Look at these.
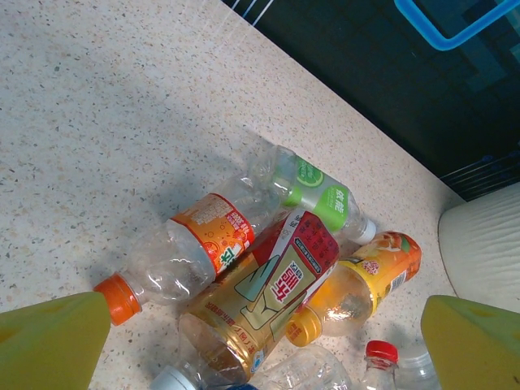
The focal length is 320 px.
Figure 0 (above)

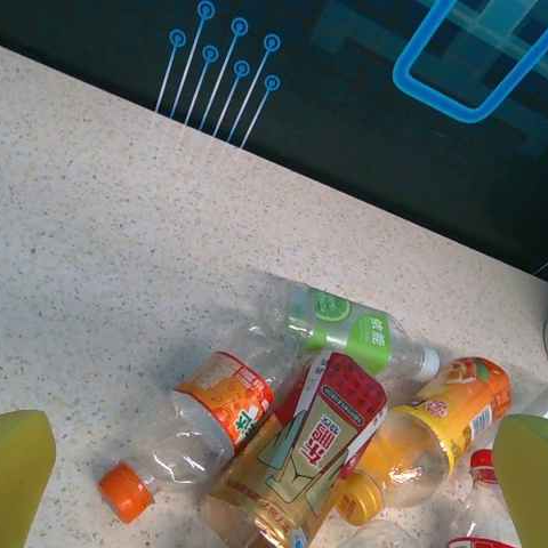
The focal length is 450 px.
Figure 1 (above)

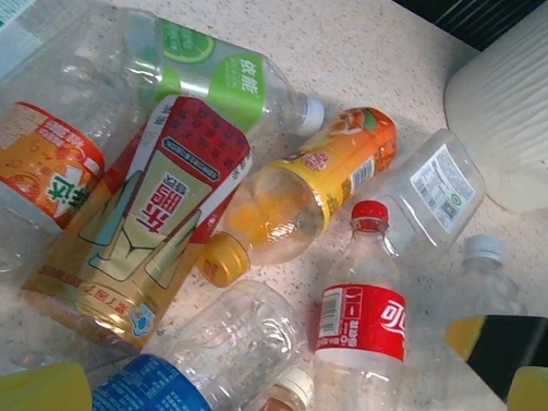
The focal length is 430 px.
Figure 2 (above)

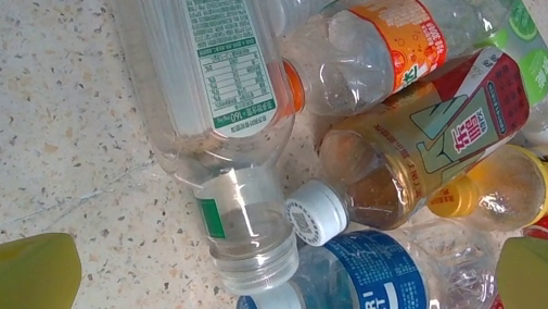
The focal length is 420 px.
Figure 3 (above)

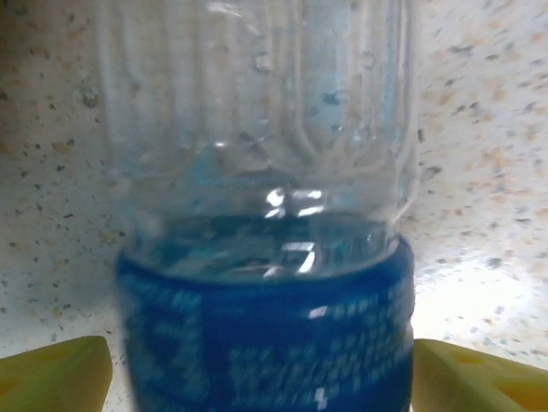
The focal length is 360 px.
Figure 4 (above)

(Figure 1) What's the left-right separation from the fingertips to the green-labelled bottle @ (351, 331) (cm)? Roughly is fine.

6 to the right

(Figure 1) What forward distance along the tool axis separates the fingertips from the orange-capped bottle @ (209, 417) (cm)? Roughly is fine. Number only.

13

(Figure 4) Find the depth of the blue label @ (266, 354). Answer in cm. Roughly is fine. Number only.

7

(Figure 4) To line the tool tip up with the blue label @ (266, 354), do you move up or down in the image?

up

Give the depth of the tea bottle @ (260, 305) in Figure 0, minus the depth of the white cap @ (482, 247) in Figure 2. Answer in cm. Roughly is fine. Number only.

-26

